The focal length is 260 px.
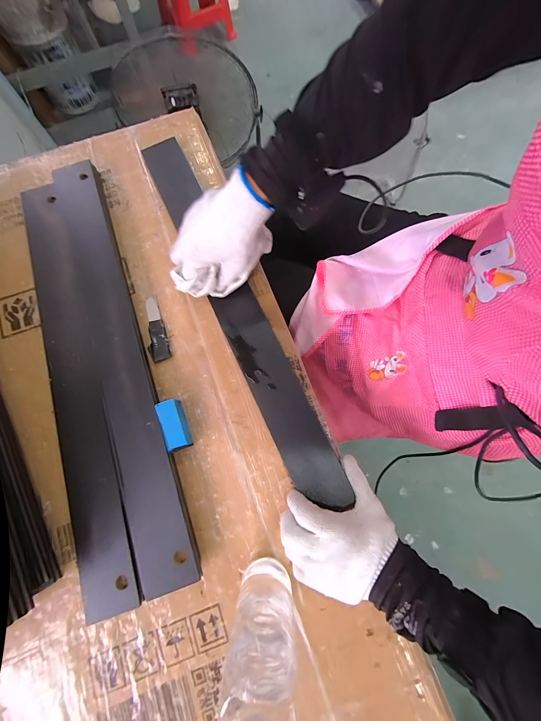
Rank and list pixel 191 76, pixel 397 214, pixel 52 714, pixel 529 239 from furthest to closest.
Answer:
pixel 191 76 > pixel 397 214 > pixel 52 714 > pixel 529 239

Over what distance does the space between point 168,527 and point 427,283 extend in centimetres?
44.9

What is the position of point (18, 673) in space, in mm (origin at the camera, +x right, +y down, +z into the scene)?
(-272, 338, 284)

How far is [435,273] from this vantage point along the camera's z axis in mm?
352

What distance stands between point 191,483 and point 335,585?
190 mm

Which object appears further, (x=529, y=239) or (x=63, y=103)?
(x=63, y=103)

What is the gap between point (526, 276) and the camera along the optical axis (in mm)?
190

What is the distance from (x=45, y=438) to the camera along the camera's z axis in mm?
342

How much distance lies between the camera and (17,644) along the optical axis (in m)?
0.289

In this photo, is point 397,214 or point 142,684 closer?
point 142,684

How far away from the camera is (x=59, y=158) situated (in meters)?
0.437

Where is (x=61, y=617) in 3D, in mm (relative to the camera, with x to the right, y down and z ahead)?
(-236, 291, 297)

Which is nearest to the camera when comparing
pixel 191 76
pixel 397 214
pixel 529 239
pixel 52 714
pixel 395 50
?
pixel 529 239

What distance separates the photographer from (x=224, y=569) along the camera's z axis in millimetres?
307

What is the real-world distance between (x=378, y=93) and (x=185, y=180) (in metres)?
0.367

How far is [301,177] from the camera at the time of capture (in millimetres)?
269

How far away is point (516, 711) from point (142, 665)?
1.099ft

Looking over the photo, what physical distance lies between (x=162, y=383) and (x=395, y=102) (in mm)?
389

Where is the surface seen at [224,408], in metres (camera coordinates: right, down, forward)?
(-0.061, 0.064, 0.347)

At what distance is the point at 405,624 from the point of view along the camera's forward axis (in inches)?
9.56

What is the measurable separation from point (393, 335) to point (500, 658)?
0.332 meters

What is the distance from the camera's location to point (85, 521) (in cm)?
31.7
